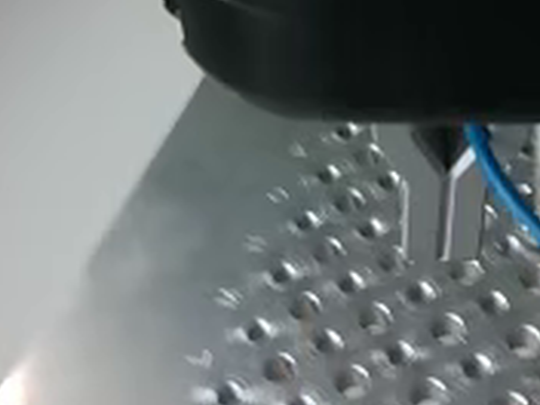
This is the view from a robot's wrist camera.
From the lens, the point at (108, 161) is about 143.2 cm away.
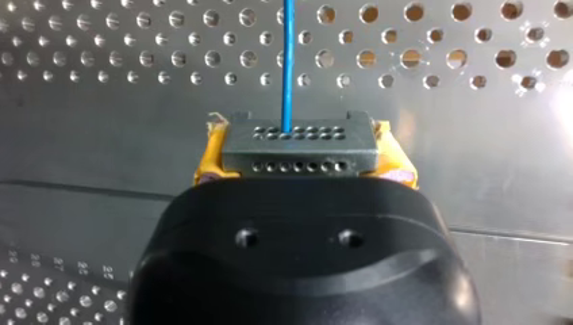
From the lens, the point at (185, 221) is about 7.9 cm away.
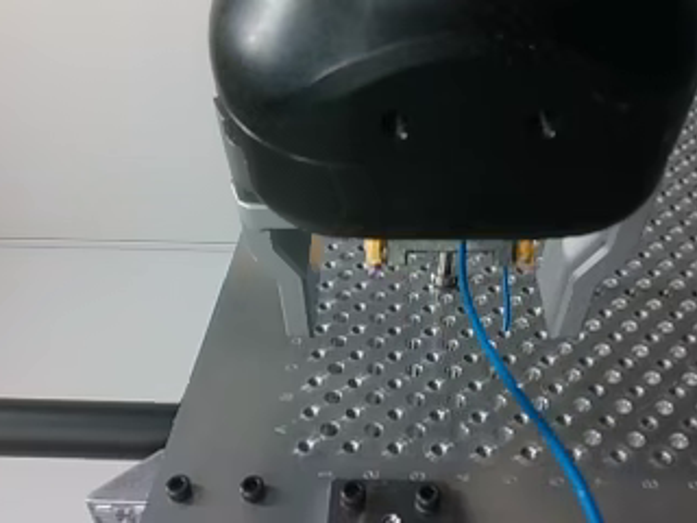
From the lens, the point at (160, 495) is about 27.8 cm away.
